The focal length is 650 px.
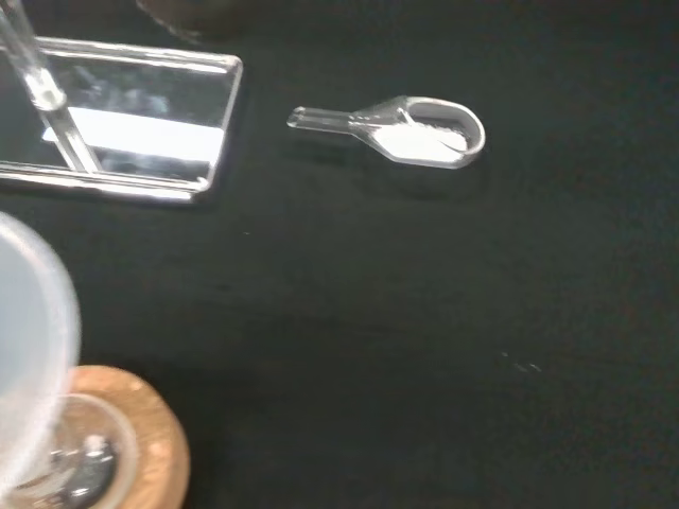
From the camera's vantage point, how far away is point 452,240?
333 millimetres

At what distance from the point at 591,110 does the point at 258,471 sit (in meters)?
0.27

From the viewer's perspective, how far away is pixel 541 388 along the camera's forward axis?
29.6cm

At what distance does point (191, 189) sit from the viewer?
345 mm

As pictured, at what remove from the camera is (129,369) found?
0.30 metres

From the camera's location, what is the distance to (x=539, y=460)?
0.28 meters

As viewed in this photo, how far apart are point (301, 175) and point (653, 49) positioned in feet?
0.76

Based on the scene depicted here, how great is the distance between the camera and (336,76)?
38.8 centimetres

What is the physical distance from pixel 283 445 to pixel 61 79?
255 millimetres

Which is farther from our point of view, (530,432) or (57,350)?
(530,432)

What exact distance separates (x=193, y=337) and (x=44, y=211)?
0.11m

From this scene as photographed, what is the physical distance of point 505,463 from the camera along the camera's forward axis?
0.28 metres

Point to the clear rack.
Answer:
[139, 118]

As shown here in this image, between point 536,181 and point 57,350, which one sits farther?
point 536,181

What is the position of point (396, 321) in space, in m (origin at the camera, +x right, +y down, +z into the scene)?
(0.026, 0.032, 0.311)

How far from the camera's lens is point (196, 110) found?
14.66 inches

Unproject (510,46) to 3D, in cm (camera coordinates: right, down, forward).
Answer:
(10.3, -12.8, 39.9)

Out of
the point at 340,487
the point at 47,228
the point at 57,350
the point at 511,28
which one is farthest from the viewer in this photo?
the point at 511,28
